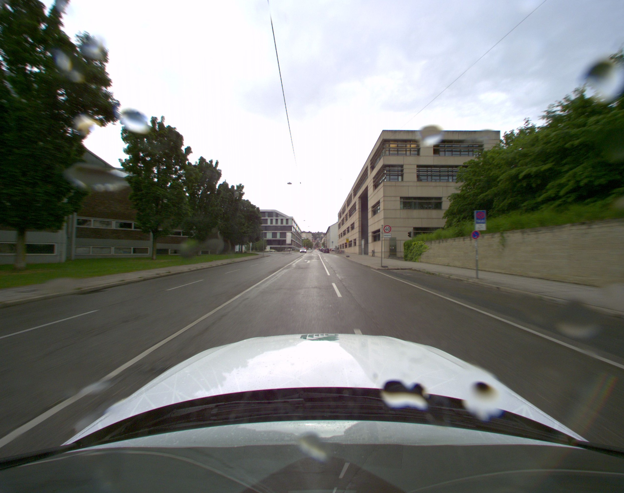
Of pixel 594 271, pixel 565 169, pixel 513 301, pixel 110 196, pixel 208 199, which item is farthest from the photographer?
pixel 208 199

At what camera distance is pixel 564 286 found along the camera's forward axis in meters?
8.37

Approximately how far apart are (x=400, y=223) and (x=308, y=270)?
69.6 ft

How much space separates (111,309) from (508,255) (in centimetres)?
1656

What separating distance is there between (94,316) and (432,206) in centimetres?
3552

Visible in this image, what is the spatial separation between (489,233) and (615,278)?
609 centimetres

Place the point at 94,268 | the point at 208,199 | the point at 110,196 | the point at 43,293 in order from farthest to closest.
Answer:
the point at 208,199, the point at 110,196, the point at 94,268, the point at 43,293

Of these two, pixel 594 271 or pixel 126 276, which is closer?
pixel 594 271

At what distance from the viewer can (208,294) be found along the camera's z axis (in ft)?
25.7

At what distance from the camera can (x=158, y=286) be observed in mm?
9770

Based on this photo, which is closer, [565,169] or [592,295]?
[592,295]

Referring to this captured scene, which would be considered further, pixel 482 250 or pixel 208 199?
pixel 208 199

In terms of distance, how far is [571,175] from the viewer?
10.9 metres

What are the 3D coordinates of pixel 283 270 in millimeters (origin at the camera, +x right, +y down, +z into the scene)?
(-2273, 1700, 16067)

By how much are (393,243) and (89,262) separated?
31063mm

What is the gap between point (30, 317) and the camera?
5429mm

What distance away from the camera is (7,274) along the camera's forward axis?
11330 millimetres

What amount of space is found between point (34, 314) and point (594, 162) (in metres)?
20.8

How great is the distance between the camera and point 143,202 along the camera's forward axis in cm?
2179

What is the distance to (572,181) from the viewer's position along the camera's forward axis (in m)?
10.8

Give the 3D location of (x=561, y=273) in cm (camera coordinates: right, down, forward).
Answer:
(1005, 116, 957)

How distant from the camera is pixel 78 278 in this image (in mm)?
11318

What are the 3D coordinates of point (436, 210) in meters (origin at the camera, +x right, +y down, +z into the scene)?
(16.61, -4.71, 32.29)
